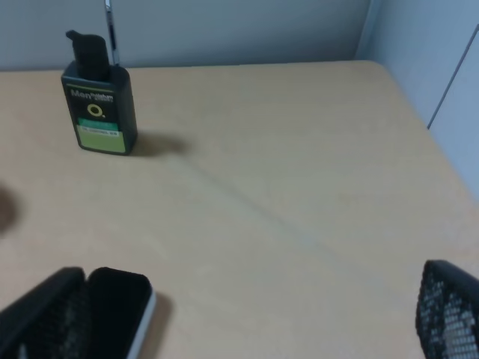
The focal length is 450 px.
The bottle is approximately 7 cm in width.
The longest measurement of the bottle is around 13 cm.
